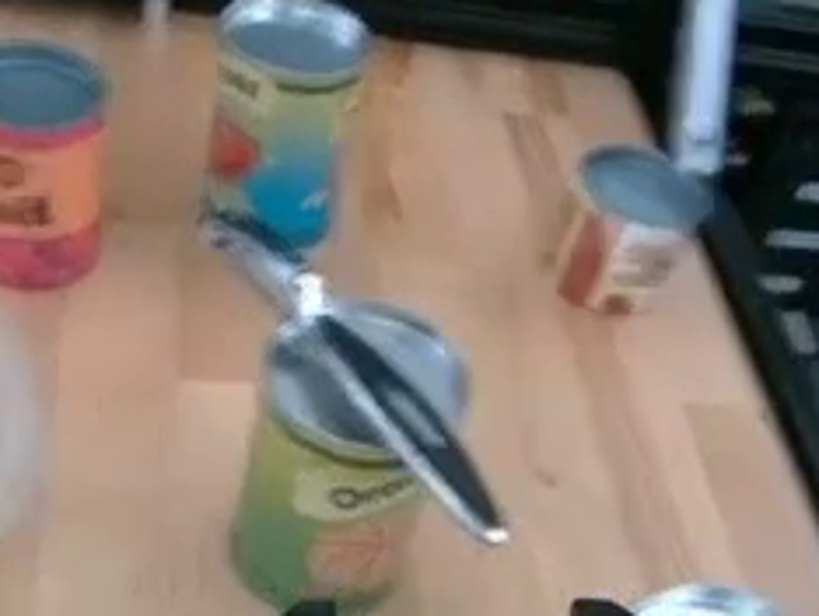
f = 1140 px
<question>Is the green can at (327, 491) or is the orange can at (638, 204) the farther one from the camera? Use a full sentence.</question>
<answer>Comparing the green can at (327, 491) with the orange can at (638, 204), the object at greater depth is the orange can.</answer>
<question>I'm wondering whether the orange can at (638, 204) is less wide than 26mm.</question>
<answer>no</answer>
<question>Report the longest visible dimension of the orange can at (638, 204). Use a full sentence.</question>
<answer>The object referred to as the orange can at (638, 204) is roughly 80mm long.</answer>
